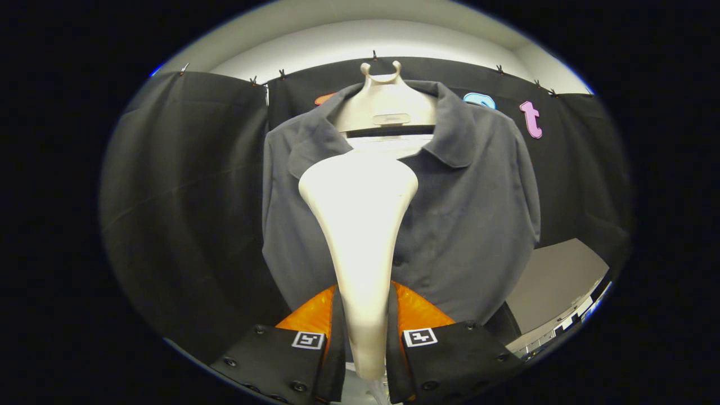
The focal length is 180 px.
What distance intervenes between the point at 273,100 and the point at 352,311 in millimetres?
1141

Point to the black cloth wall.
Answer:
(185, 197)

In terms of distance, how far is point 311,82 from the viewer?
0.720 metres

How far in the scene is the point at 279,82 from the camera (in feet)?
2.383

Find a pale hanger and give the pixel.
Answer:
(385, 104)

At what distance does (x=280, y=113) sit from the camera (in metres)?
0.787

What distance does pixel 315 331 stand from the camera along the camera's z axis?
2.71 inches

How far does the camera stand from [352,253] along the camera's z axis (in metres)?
0.118

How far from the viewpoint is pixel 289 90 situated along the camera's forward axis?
0.740 m

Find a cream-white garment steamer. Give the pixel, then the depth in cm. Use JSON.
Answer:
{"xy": [360, 225], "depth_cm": 12.2}

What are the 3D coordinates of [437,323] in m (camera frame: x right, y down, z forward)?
(0.040, 0.073, 0.072)

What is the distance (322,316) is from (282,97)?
1114 mm

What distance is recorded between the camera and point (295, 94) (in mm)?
748

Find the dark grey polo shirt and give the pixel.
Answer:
(467, 214)

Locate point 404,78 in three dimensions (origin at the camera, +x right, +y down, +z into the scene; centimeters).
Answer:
(19.6, -73.2, 67.1)

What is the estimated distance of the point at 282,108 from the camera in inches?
30.56
